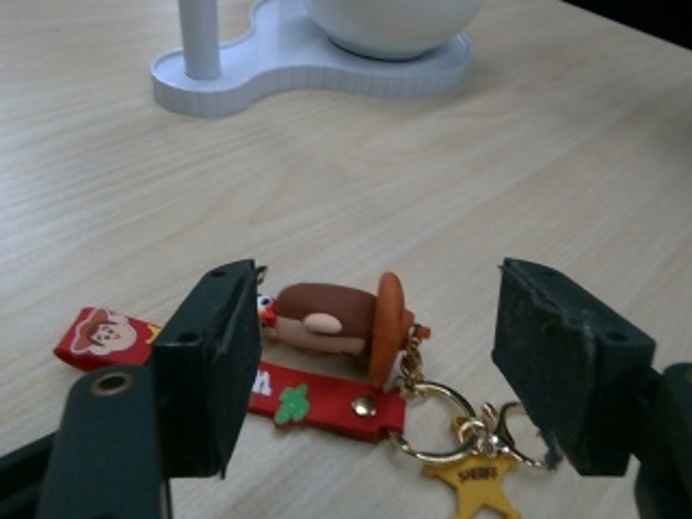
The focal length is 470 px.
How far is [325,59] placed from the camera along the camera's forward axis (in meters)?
0.303

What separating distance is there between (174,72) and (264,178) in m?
0.097

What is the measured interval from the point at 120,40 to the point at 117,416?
1.078 ft

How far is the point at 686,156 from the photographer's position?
1.024ft

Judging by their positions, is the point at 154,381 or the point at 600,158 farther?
the point at 600,158

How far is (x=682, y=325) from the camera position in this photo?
20.1 centimetres

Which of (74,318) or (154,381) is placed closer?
(154,381)

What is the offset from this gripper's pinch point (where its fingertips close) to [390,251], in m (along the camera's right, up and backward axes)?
(0.011, 0.011, -0.092)

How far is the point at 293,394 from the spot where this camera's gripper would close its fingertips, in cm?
5.5

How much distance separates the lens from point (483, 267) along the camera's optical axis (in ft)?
0.683

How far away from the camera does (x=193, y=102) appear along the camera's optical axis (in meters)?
0.255

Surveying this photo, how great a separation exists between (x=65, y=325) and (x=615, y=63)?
47.0 centimetres

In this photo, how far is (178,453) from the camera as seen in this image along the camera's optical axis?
71 millimetres

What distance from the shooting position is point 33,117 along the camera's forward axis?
0.237m

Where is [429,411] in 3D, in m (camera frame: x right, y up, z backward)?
(0.028, -0.051, -0.156)

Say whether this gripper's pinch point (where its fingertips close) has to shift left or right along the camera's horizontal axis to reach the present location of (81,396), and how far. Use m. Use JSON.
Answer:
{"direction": "left", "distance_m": 0.044}

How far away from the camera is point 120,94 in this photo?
265 mm

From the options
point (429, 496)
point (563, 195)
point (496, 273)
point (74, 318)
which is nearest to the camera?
point (429, 496)

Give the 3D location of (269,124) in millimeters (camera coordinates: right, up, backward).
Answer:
(-43, 76, -264)

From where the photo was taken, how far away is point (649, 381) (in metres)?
0.071

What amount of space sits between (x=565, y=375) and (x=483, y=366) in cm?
9.6

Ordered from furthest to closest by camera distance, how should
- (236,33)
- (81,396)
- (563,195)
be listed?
(236,33) > (563,195) > (81,396)

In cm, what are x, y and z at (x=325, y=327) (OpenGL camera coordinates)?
(-0.6, -2.0, -14.1)

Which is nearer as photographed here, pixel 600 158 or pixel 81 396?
pixel 81 396

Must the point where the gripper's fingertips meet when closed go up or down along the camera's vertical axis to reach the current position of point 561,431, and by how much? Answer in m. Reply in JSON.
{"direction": "down", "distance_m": 0.022}

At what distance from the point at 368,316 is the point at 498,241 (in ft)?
0.337

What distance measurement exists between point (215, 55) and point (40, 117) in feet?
0.316
